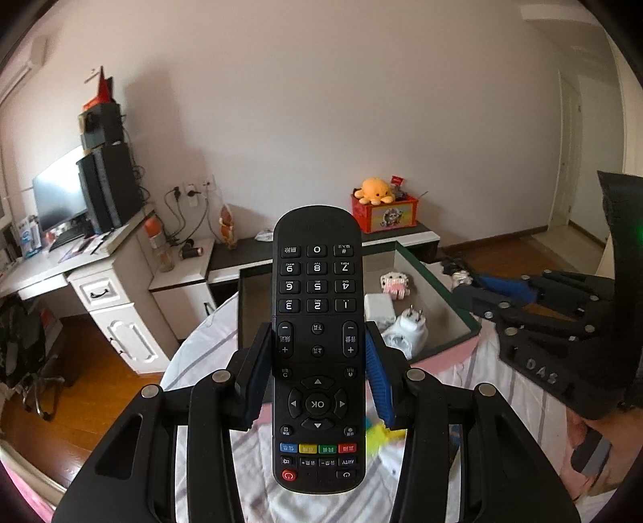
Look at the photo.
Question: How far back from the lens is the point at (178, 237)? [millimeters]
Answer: 1209

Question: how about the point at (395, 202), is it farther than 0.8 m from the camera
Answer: Yes

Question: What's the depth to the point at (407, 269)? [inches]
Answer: 15.8

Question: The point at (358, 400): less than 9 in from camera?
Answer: Yes

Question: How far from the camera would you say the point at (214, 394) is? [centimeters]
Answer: 6.3

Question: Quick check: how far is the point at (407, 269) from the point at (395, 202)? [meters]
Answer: 0.906

